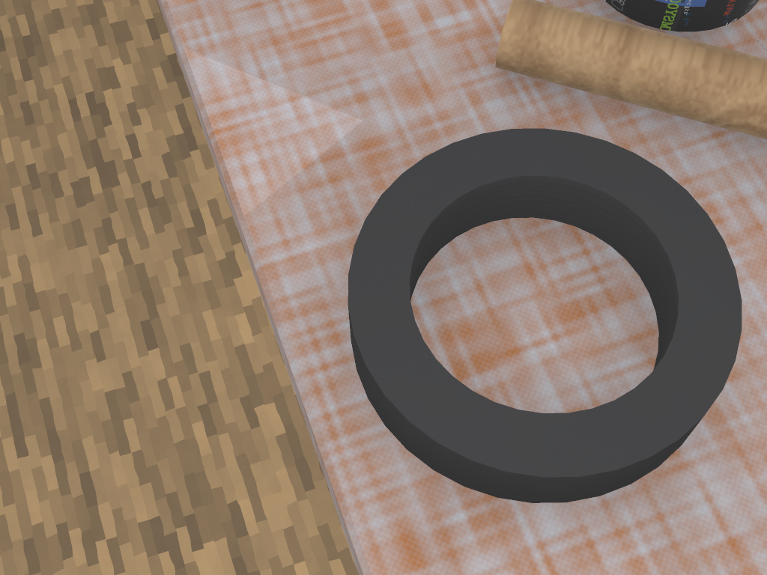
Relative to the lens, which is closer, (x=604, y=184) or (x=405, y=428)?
(x=405, y=428)

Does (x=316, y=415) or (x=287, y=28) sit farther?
(x=287, y=28)

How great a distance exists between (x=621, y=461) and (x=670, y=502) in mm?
30

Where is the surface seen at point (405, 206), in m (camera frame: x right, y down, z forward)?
(0.007, -0.024, 0.302)

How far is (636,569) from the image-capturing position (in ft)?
0.907

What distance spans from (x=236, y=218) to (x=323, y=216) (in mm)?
34

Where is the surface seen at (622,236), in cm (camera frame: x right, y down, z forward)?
(7.4, -1.6, 31.4)

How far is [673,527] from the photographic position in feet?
0.924

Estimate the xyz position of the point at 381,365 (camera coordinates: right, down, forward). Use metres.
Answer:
(-0.001, 0.021, 0.278)

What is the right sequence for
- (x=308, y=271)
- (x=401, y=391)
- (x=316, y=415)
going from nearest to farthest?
(x=401, y=391)
(x=316, y=415)
(x=308, y=271)

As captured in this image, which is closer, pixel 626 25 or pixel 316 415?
pixel 316 415

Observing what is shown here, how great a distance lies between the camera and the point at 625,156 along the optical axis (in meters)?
0.310

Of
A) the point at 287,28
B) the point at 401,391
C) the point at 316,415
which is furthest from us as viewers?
the point at 287,28

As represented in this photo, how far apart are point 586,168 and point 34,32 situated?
3.641 ft

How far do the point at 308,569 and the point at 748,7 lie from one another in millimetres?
728

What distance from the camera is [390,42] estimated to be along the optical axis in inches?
14.27

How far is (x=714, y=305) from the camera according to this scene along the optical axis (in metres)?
0.286

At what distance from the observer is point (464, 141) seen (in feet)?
1.027

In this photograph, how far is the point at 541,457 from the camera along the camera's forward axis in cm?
26.6

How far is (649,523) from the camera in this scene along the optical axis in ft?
0.926

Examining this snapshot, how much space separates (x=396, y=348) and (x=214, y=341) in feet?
2.647

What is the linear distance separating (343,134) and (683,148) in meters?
0.114

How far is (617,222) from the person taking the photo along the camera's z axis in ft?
1.022
